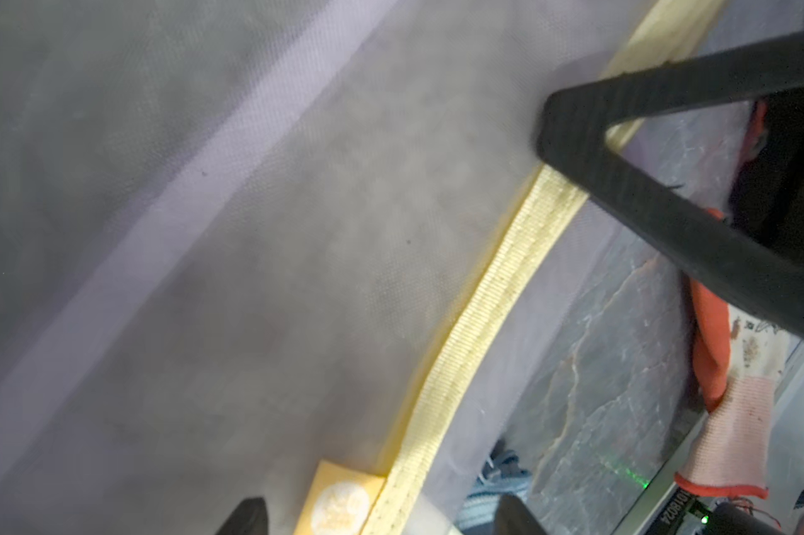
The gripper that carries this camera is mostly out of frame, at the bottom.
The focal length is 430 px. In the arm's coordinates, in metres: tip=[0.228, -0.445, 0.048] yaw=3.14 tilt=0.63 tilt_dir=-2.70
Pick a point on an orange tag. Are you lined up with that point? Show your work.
Orange tag: pixel (342, 496)
Going straight down, the gripper lands at: (313, 454)
Offset right in the picture: about 0.009 m
Offset up in the picture: about -0.016 m
Picture right, in the arm's axes = (cos(yaw), sin(yaw)) = (cos(3.14), sin(3.14)) = (-1.000, 0.002)
Picture up, in the arm's axes = (-sin(yaw), cos(yaw)) = (-0.002, -1.000)
Move = offset right * picture right + offset up * picture up = 0.009 * (-1.000, 0.002) + (-0.016) * (-0.002, -1.000) = (-0.009, 0.016) m
New position = tip + move = (0.228, -0.445) + (-0.009, 0.016) = (0.219, -0.429) m
Length of the move = sqrt((-0.009)^2 + 0.016^2) = 0.018 m
Lined up (within 0.02 m)? 0.018 < 0.02, so yes
